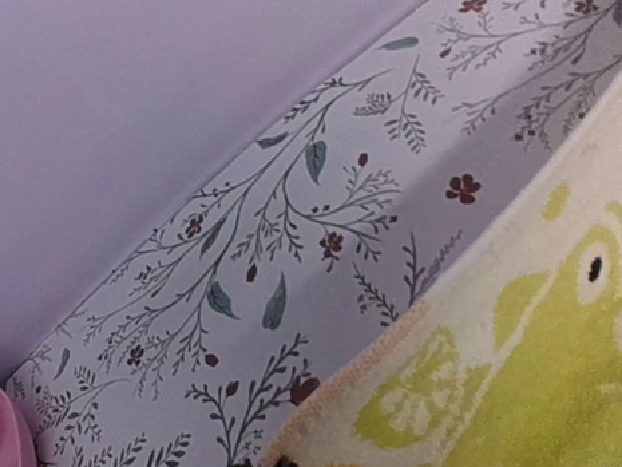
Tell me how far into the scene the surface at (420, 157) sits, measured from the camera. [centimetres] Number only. 22.8
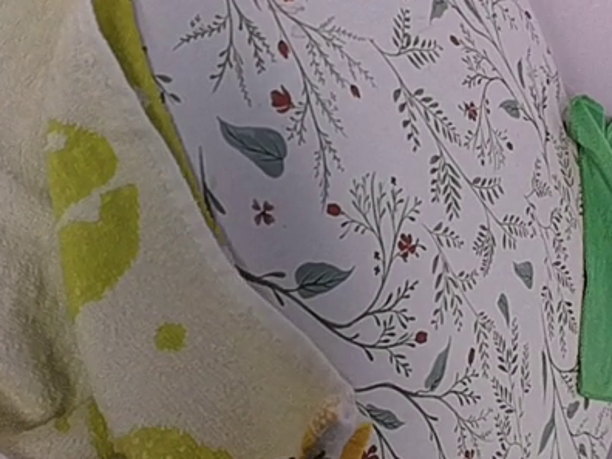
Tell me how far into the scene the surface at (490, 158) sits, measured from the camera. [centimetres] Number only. 32.6
